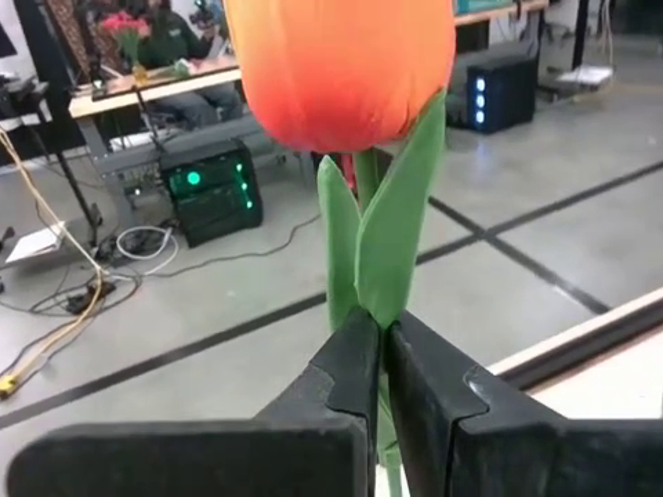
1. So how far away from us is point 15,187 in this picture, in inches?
Approximately 148.2 inches.
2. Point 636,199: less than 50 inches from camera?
no
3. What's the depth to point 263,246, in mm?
2476 millimetres from the camera.
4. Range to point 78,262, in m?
2.617 metres.
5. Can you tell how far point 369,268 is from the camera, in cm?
Depth: 9.8 centimetres.
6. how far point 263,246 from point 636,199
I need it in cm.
My estimate is 199.9 centimetres.
